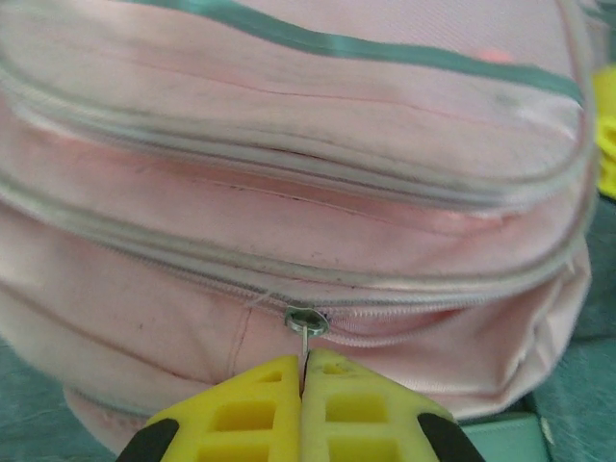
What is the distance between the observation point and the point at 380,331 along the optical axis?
0.150 m

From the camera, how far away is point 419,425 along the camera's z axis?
0.195 ft

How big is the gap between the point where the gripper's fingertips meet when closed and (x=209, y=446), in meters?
0.038

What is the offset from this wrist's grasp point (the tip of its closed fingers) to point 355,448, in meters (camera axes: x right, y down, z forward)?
(0.007, -0.001, -0.035)

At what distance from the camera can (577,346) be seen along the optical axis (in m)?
0.218

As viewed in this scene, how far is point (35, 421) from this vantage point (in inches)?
6.81

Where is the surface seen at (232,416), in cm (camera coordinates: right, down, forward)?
(-1.4, 3.6, 7.3)

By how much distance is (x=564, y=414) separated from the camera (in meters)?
0.209

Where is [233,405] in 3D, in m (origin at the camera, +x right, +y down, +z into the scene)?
(-0.013, 0.033, 0.072)

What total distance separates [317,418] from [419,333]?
103 millimetres

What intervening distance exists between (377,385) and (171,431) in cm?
3.8

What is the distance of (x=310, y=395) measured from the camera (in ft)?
0.230

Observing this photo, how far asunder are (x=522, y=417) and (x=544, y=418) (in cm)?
1.2

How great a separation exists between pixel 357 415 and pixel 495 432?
0.199 meters

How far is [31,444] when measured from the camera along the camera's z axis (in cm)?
17.0

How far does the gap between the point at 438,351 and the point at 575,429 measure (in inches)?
4.78

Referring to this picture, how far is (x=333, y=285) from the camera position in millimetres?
138

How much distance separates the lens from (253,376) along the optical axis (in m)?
0.078

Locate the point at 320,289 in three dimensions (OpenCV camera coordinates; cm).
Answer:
(0.6, 2.1, 13.9)

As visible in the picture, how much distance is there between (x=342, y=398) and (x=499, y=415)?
0.207 m
